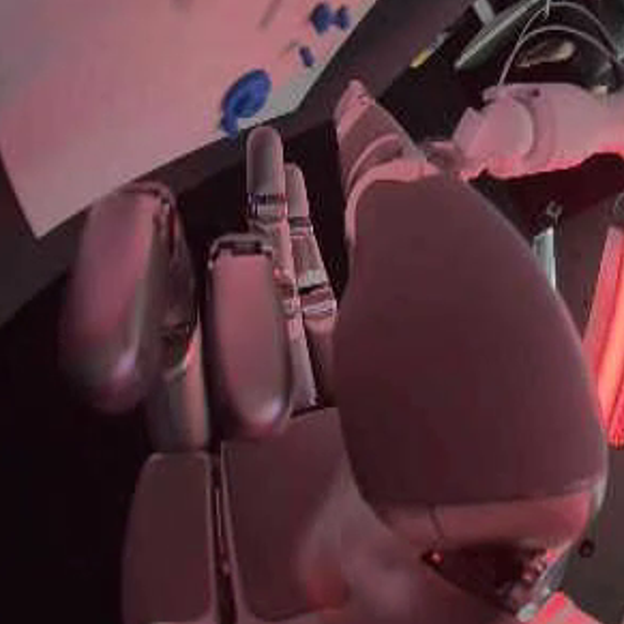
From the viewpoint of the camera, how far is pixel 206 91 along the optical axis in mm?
240

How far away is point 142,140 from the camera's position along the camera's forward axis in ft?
0.77

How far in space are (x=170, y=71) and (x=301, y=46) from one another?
161 millimetres

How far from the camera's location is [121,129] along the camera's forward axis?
7.78 inches

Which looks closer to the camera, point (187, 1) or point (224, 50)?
point (187, 1)

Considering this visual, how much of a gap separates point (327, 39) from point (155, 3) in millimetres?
239

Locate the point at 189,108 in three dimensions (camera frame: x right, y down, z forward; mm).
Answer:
(-129, -153, 246)

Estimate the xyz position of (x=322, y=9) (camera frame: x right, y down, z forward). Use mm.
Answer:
(0, -223, 207)

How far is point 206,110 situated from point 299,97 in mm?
196

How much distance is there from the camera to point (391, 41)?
0.42 metres

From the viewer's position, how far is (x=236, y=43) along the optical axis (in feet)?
0.68

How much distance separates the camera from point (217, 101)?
270 millimetres

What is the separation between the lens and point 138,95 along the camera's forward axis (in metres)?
0.18

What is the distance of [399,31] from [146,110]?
1.469ft

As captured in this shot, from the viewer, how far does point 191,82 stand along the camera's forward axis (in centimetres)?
21.3

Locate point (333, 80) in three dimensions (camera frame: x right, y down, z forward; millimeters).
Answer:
(28, -321, 434)

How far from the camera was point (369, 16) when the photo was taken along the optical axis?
0.29 m

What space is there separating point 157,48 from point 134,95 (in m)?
0.04

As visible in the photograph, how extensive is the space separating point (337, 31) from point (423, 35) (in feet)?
1.21
